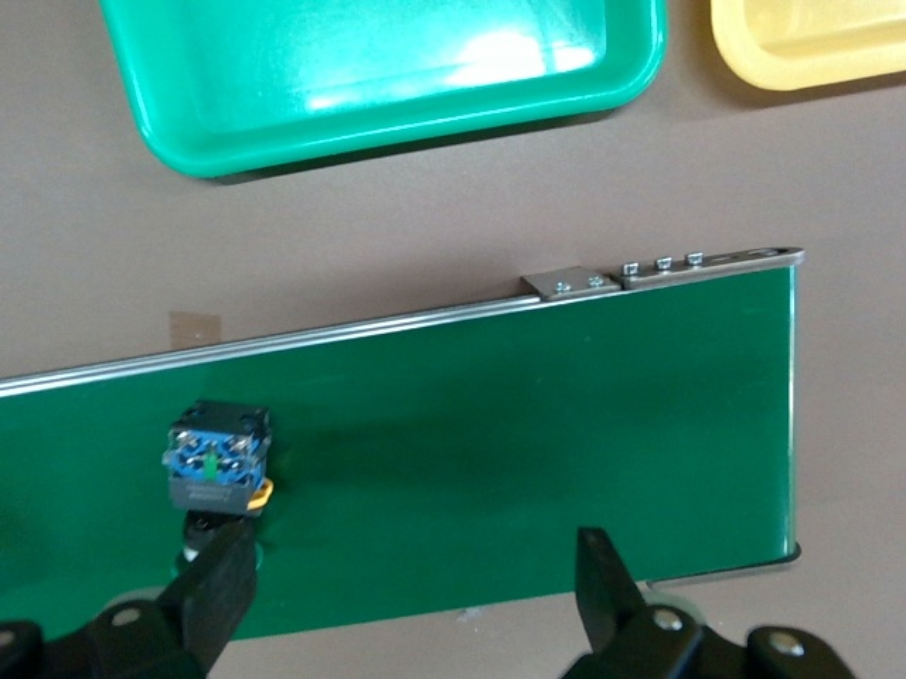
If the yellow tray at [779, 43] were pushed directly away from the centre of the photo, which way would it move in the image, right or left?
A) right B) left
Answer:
A
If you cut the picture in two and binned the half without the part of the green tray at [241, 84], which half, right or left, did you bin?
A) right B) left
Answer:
A
